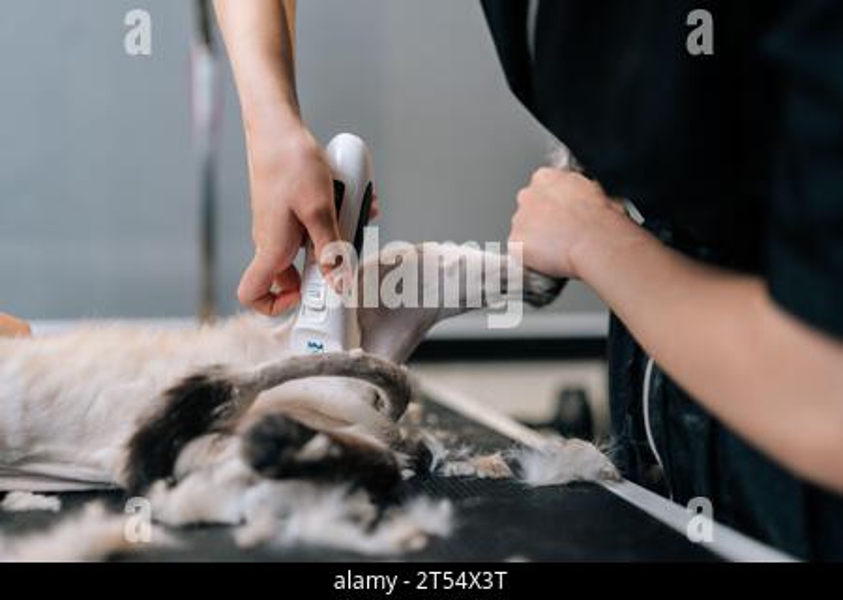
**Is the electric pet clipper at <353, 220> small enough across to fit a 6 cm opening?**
Yes.

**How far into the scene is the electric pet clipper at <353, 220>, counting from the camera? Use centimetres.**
The camera is 104.9 cm from the electric pet clipper at <353, 220>.

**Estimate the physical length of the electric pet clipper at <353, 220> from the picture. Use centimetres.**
I'd guess 16.0 cm.

